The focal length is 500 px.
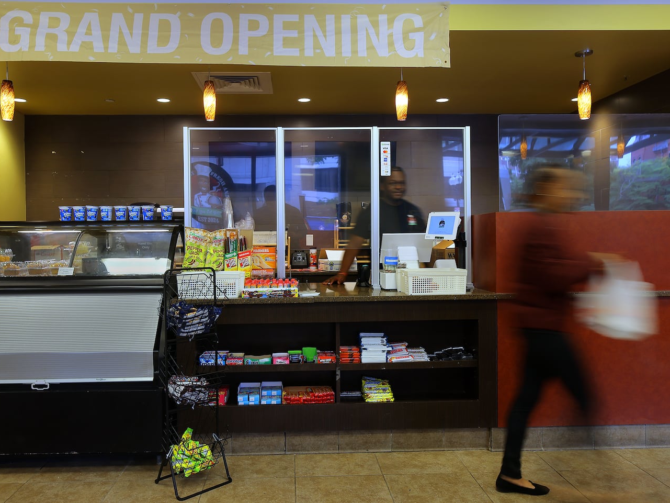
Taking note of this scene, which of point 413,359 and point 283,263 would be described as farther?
point 283,263

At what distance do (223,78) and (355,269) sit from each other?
2515mm

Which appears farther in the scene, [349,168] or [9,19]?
[349,168]

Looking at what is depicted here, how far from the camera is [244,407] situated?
322 cm

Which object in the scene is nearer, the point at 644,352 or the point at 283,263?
the point at 644,352

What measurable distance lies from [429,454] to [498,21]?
3478 mm

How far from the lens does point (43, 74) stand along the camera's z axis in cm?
511

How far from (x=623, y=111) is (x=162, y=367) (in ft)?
19.3

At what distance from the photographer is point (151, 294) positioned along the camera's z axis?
121 inches

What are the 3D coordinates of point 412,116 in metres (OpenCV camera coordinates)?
(1.10, -1.92, 7.11)

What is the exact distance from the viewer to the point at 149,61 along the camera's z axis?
121 inches

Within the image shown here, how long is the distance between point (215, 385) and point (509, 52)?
13.2 feet

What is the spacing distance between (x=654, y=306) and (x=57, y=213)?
23.0 ft

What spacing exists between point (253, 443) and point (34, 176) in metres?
5.58

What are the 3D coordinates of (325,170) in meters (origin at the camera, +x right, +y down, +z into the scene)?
(-0.12, -1.01, 6.20)

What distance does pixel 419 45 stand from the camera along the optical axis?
321 centimetres

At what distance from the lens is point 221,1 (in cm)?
339

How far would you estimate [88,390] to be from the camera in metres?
2.81

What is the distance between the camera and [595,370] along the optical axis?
3346mm

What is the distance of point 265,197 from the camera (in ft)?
21.4

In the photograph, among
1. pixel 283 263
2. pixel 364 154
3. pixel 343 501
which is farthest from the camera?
pixel 364 154

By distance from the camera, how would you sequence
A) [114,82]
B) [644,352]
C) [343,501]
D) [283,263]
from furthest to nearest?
[114,82] → [283,263] → [644,352] → [343,501]

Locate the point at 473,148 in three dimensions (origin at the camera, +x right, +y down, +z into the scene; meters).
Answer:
(1.97, -1.46, 7.18)
